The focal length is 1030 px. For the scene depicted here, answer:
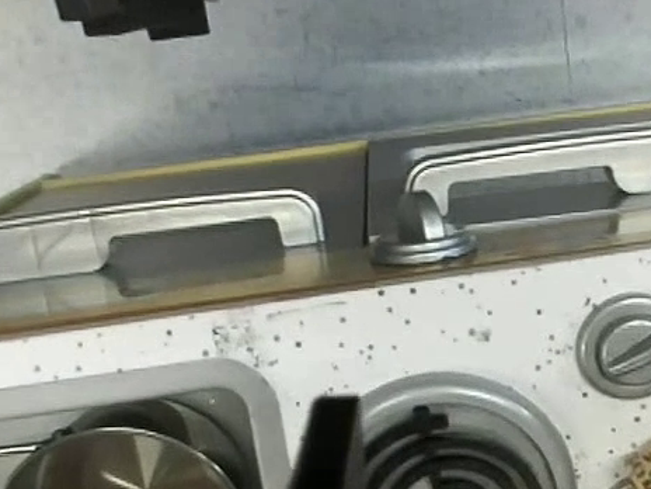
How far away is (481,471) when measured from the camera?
1.619ft

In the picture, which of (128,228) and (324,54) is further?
(324,54)

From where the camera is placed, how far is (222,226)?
62.1 centimetres

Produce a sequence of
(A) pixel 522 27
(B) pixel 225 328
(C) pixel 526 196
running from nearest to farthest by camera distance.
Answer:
(B) pixel 225 328 < (C) pixel 526 196 < (A) pixel 522 27

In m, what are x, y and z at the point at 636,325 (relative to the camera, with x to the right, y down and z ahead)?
(0.151, 0.039, 0.485)

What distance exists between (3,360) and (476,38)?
25.24 inches

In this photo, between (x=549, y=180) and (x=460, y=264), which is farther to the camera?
(x=549, y=180)

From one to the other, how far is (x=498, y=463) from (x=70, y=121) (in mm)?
683

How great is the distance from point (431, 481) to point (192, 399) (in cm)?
12.4

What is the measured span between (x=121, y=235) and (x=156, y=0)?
12.24 inches

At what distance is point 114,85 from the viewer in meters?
1.041

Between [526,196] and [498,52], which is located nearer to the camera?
[526,196]

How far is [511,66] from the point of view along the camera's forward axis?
40.02 inches

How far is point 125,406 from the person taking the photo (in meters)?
0.521

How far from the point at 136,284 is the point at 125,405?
8.1 centimetres

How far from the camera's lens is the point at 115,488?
0.536 meters

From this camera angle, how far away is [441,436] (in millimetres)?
495

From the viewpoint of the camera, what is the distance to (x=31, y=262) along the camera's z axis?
2.075 feet

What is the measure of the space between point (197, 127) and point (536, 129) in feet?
1.123

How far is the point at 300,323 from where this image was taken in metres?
0.496

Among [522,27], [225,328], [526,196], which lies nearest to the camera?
[225,328]

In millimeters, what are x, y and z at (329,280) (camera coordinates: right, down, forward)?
(2, 18, 513)

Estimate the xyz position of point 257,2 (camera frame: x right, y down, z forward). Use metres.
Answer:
(-0.061, -0.230, 1.019)
